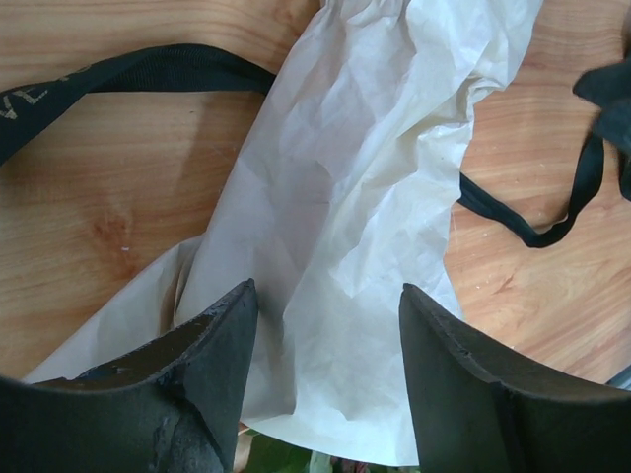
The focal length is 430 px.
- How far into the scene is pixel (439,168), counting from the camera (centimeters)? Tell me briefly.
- It's about 18.5 cm away.
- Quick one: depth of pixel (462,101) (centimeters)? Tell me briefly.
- Looks like 18.0 cm.
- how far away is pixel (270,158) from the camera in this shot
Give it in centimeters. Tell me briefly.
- Looks like 14.9 cm.
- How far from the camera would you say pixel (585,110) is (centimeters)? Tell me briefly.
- Roughly 32.5 cm.
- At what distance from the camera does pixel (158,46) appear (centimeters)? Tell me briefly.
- Depth: 15.2 cm.
